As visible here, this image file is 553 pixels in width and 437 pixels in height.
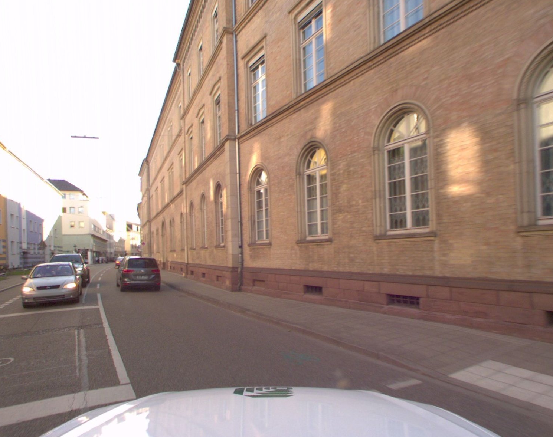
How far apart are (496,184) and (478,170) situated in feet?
1.41

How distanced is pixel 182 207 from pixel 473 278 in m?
21.8

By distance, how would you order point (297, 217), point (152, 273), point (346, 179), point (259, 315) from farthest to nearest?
point (152, 273) > point (297, 217) > point (346, 179) > point (259, 315)

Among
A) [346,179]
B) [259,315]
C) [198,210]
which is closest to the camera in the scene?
[259,315]

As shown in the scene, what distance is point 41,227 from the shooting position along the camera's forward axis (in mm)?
47059

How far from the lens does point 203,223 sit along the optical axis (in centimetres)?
1900

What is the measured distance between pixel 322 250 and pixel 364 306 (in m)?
2.09

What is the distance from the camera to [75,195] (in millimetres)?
73769

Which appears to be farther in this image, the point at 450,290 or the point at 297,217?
the point at 297,217

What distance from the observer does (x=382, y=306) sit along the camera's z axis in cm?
815

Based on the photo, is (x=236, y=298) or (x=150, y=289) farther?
(x=150, y=289)

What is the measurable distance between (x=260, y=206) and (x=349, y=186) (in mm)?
5116

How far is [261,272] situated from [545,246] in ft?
27.5

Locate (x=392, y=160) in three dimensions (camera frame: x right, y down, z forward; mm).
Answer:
(2729, -1323, 8873)

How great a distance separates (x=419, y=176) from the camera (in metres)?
7.85

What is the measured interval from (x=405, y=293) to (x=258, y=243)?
625cm

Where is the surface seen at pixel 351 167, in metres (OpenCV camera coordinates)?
(1.86, -1.26, 9.37)

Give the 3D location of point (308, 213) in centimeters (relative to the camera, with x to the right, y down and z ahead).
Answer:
(95, -12, 1122)

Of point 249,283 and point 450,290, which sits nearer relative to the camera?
point 450,290

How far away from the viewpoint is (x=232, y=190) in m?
14.2

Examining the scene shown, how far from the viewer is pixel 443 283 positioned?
7067 mm

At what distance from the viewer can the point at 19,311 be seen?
10.6 meters

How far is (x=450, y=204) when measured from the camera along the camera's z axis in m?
7.16
